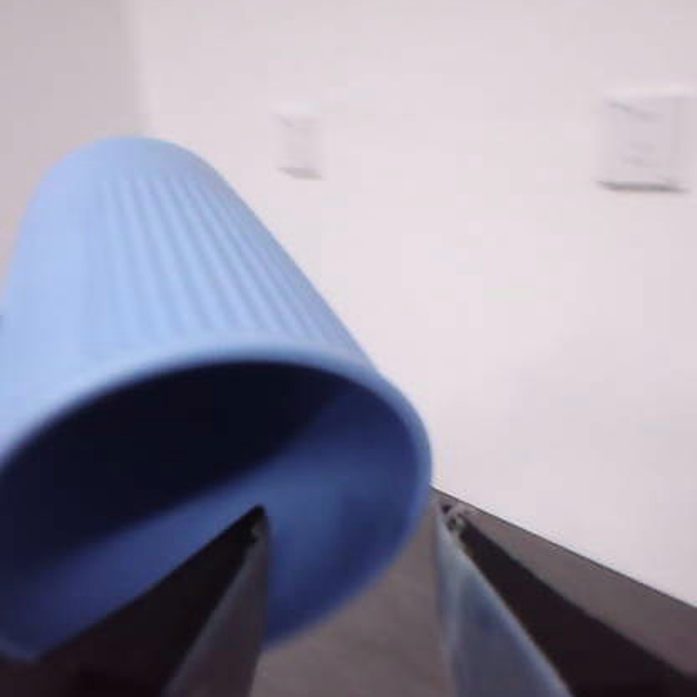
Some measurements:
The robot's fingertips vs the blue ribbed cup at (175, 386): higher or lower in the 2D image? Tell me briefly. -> The robot's fingertips are lower in the 2D image.
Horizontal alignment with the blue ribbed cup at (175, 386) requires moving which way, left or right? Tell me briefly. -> Relative to the end effector, the blue ribbed cup at (175, 386) falls on the left.
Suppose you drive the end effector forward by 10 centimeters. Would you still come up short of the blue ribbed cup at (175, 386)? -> no
